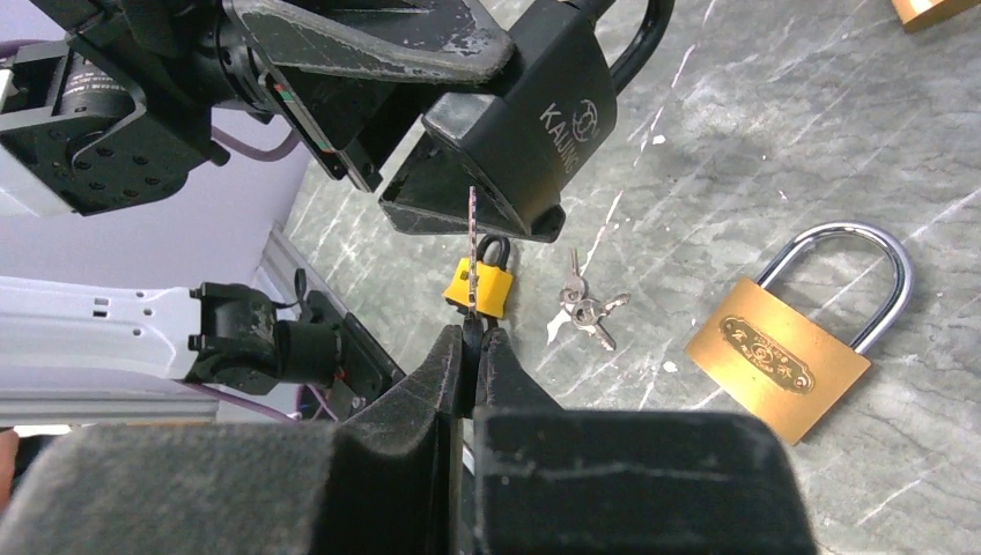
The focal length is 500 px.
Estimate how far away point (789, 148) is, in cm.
26.2
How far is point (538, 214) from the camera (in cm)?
15.7
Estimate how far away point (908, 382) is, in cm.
21.0
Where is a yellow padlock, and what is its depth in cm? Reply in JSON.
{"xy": [777, 363], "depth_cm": 23.2}
